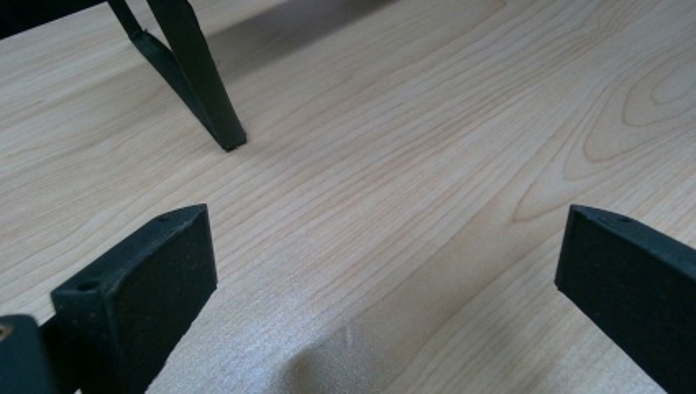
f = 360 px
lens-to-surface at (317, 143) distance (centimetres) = 17
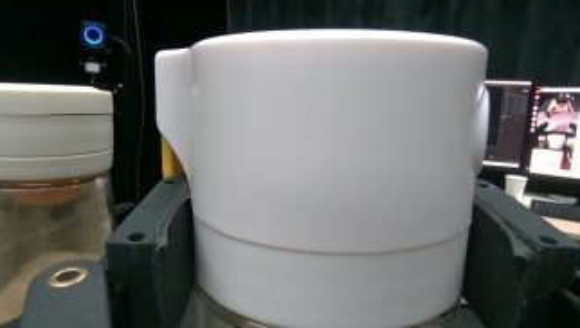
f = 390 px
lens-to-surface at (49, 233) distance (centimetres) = 15
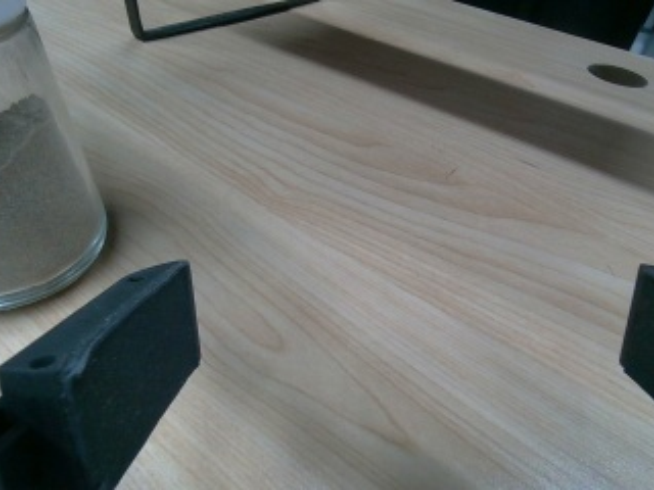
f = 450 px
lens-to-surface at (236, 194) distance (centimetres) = 27
